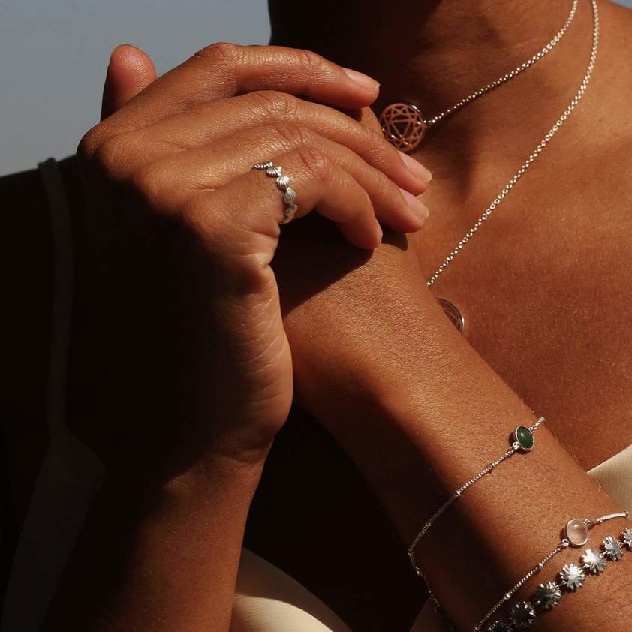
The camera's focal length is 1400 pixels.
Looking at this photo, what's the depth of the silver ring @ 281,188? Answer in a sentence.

The silver ring @ 281,188 lies at roughly 383 millimetres from the camera.

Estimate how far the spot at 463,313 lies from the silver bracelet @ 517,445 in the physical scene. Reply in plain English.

Straight-line distance, the silver bracelet @ 517,445 to the spot at 463,313: 70 millimetres.

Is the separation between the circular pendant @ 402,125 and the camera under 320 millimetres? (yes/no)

no

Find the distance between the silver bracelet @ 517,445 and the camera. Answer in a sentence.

Judging by eye, the silver bracelet @ 517,445 is 392 millimetres from the camera.

